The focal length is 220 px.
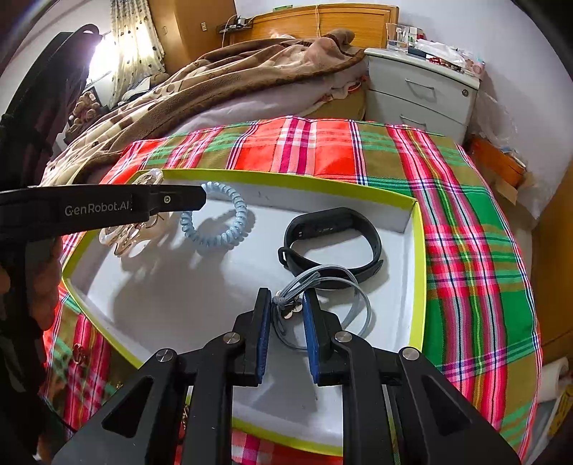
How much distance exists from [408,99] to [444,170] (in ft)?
1.923

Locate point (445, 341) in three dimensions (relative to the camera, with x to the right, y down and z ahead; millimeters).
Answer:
(101, 63, 100)

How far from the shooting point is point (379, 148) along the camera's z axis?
8.40 inches

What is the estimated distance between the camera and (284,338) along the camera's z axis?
0.380 feet

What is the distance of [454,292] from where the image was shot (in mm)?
116

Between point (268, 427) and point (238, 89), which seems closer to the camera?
point (268, 427)

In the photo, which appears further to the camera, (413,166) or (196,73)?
(196,73)

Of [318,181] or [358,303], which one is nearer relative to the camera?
[358,303]

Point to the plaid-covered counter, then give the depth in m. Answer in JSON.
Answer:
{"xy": [466, 233], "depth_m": 0.140}

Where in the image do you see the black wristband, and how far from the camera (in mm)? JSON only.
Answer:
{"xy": [332, 229], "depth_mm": 149}

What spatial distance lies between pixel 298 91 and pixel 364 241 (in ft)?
1.790

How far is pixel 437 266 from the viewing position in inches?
5.15

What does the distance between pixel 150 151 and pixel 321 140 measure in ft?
0.887

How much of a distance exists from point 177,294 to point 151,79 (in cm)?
250.3

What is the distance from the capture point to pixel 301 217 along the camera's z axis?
145mm

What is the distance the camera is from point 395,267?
135 millimetres

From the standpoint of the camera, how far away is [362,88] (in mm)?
648

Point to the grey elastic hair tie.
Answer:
[353,293]

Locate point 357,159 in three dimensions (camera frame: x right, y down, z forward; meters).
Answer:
(0.073, -0.082, 0.204)

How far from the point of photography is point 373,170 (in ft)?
0.639
